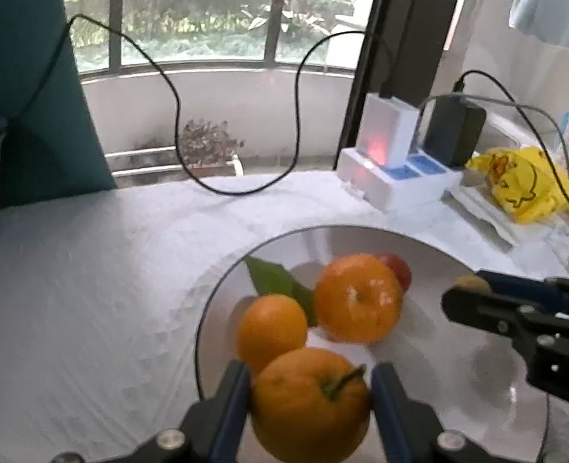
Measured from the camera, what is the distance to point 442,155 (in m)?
0.33

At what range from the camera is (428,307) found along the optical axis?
20.3 cm

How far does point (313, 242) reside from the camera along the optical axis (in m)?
0.21

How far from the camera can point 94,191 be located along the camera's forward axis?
0.27 metres

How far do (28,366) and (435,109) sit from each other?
0.38 metres

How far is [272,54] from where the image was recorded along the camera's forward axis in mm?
1737

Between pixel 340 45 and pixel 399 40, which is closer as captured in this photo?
pixel 399 40

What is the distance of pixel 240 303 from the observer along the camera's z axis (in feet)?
0.56

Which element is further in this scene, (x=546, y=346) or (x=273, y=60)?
(x=273, y=60)

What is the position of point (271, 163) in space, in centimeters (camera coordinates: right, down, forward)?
(-6.7, -35.0, 184.2)

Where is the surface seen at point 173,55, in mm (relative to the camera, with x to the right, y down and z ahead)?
(-548, -883, 1574)

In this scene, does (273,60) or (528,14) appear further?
(273,60)

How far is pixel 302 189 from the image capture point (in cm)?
31.1

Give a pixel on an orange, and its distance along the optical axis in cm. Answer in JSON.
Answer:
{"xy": [310, 410], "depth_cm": 9.8}

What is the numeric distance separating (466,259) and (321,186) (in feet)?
0.46

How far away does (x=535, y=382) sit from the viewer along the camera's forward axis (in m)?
0.10

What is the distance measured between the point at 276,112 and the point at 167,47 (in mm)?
653

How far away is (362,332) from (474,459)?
0.10 meters
